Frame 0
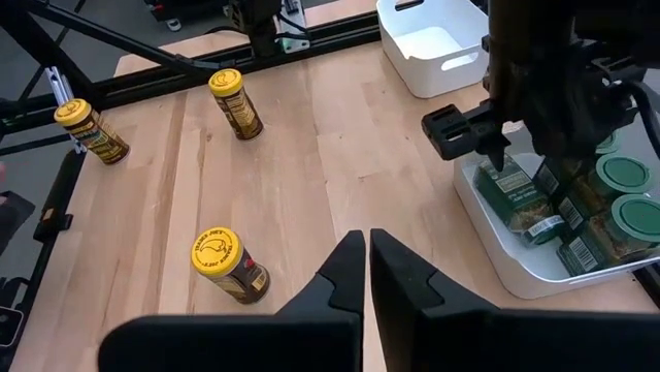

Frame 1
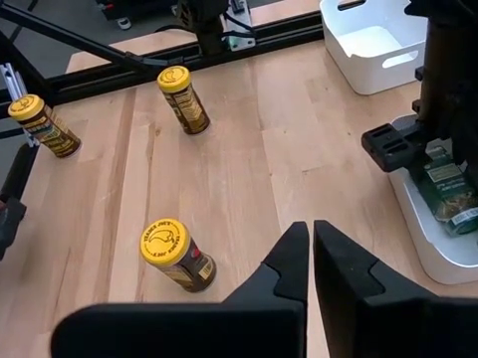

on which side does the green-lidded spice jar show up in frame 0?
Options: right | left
right
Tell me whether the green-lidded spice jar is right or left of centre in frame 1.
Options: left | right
right
